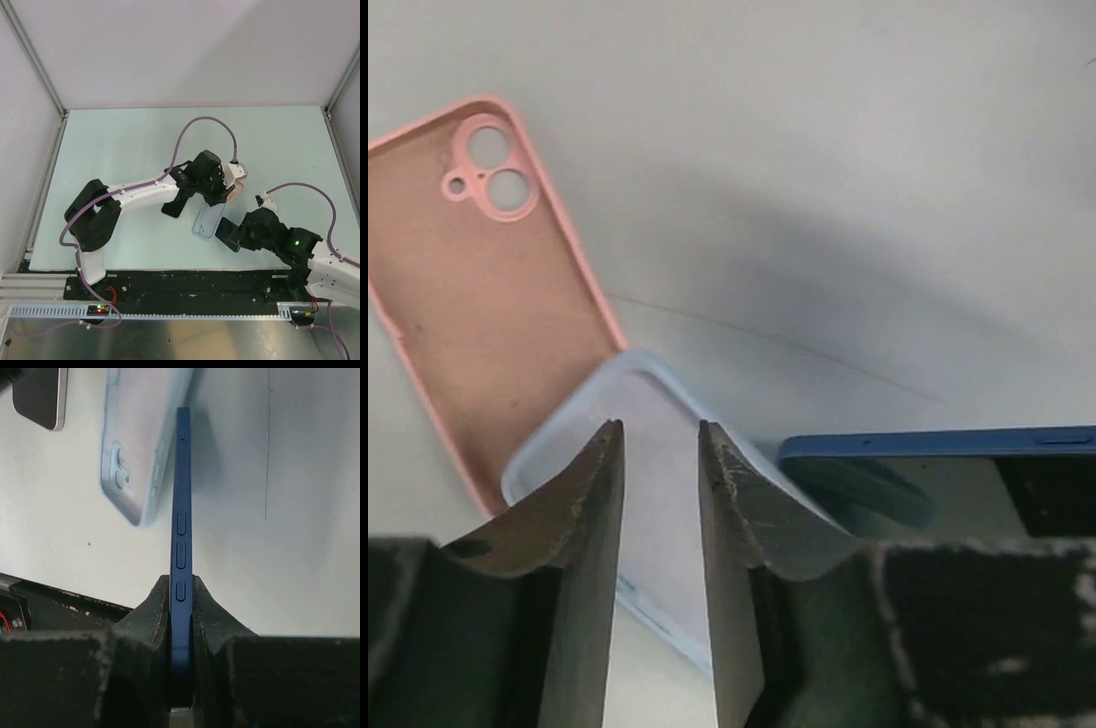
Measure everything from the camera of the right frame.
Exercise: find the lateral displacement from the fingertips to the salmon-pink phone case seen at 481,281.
6.7cm left
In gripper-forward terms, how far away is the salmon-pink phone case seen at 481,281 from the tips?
8.4cm
